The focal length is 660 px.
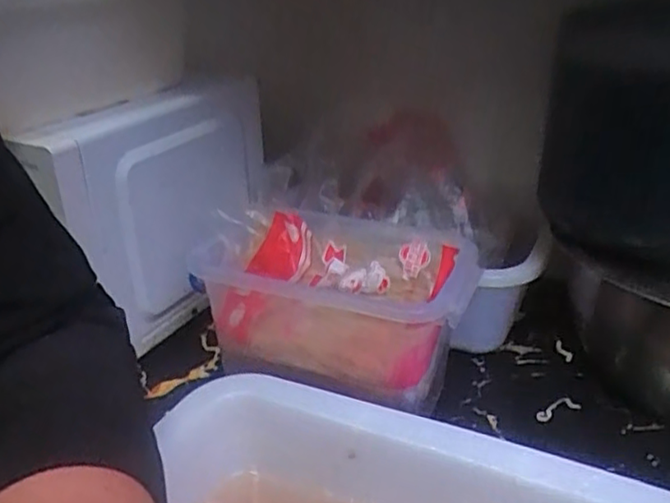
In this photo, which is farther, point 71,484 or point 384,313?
point 384,313

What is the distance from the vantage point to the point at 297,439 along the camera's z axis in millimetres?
383

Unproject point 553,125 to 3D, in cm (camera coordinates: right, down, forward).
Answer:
(15.7, -9.1, 47.1)

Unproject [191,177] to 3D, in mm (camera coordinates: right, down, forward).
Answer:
(-121, -62, 555)

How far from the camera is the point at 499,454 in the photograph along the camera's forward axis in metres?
0.336

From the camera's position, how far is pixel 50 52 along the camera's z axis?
0.516m

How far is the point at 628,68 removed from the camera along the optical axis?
365mm

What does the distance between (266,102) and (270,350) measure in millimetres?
272

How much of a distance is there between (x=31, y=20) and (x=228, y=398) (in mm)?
331

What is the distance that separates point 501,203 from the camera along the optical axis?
0.702m

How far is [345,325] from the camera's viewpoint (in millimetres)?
508

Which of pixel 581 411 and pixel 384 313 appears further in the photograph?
pixel 581 411

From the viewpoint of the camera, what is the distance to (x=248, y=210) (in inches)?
22.24

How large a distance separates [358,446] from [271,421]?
0.180 feet

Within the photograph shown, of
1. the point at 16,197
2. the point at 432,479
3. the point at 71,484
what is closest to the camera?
the point at 71,484

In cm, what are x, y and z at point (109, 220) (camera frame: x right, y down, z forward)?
(-20.1, -2.8, 58.5)

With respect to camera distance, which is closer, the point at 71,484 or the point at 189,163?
the point at 71,484

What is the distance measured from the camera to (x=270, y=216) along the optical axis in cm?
57.3

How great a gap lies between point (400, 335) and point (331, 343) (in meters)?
0.065

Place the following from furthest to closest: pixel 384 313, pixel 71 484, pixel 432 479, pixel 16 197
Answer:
pixel 384 313
pixel 432 479
pixel 16 197
pixel 71 484

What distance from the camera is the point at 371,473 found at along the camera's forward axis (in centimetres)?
36.9

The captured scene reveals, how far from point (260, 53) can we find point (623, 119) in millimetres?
364

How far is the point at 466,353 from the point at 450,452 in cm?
30.5
